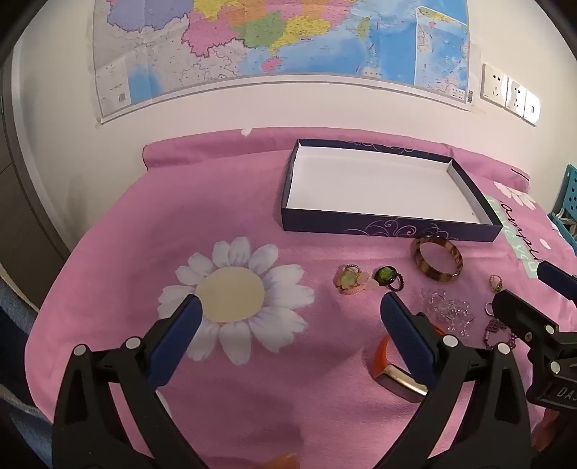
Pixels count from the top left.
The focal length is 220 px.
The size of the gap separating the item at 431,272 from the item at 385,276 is 2.6cm.
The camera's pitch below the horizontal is 44°.
